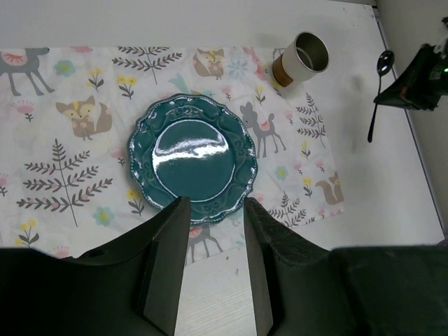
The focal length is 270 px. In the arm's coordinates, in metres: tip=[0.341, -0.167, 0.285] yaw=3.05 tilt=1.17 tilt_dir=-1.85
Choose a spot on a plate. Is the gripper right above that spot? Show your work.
Plate: at (193, 161)
Where the gripper would land: (146, 225)
Gap right in the picture ≈ 0.063 m
Gap up in the picture ≈ 0.099 m
Picture right, in the arm's axes = (cos(yaw), sin(yaw)) = (cos(3.05), sin(3.05)) = (-0.996, 0.091)
Picture up, in the arm's axes = (-sin(yaw), cos(yaw)) = (-0.091, -0.996)
Move = gap right * picture right + gap up * picture up = 0.063 * (-0.996, 0.091) + 0.099 * (-0.091, -0.996) = (-0.072, -0.093) m
Goal = tip + move = (0.341, -0.167) + (-0.072, -0.093) = (0.269, -0.260) m
Distance to move = sqrt((-0.072)^2 + (-0.093)^2) = 0.118 m
Lined up (within 0.02 m)? 0.118 >= 0.02, so no
